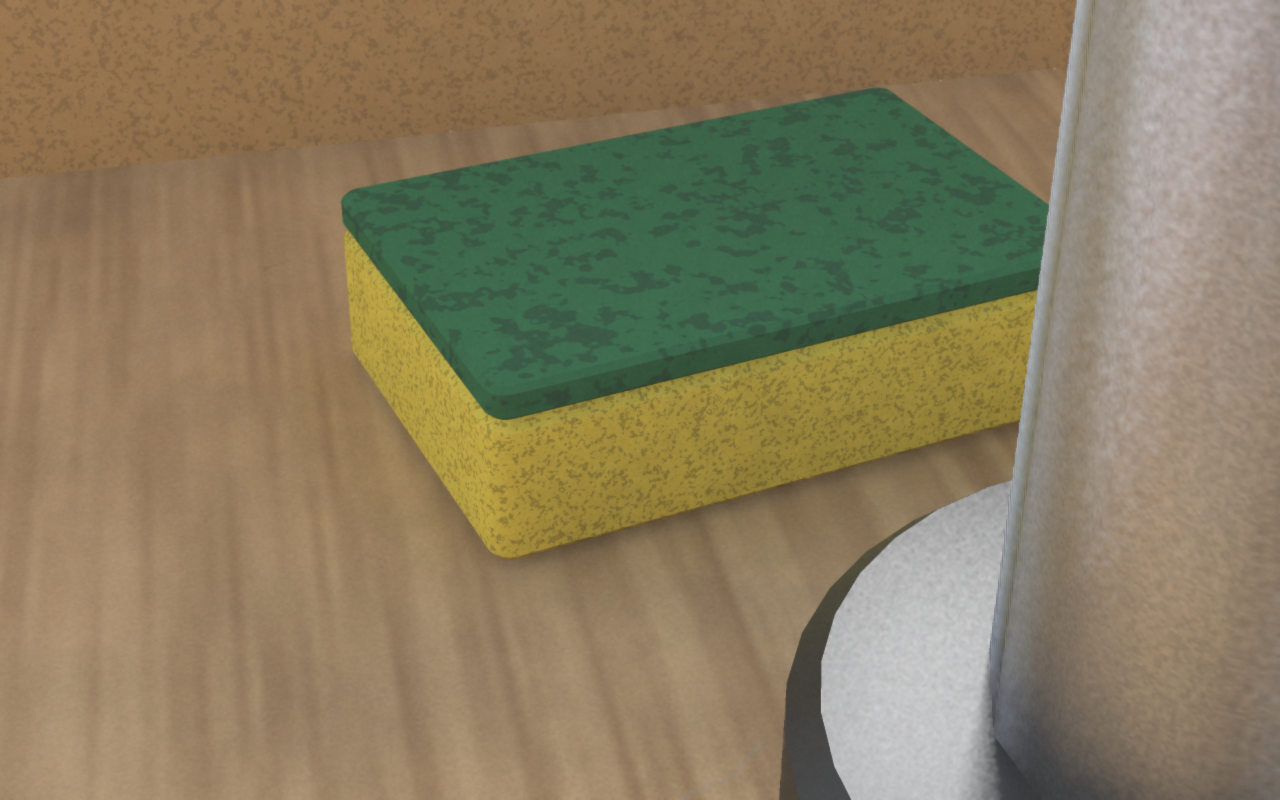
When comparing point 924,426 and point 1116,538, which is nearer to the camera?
point 1116,538

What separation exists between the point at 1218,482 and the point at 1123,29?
4.3 cm

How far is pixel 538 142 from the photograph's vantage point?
44.5cm

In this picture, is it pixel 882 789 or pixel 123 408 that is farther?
pixel 123 408

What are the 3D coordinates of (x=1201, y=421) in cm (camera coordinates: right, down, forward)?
(5.2, 0.2, 18.7)

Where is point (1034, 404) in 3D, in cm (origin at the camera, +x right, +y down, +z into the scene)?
(4.2, 0.0, 21.4)

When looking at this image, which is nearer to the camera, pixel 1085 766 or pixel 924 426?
pixel 1085 766

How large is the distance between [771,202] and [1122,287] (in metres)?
0.164

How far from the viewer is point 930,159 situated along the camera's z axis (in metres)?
0.365

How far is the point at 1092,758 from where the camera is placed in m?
0.214

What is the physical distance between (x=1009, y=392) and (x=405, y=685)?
11.8cm

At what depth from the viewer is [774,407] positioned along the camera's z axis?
0.324m

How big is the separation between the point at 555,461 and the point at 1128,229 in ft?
0.451

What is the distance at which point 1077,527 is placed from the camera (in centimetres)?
20.6

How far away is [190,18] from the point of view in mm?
420

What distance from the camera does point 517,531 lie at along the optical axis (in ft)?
1.027

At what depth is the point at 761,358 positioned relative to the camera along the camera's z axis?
0.319 meters
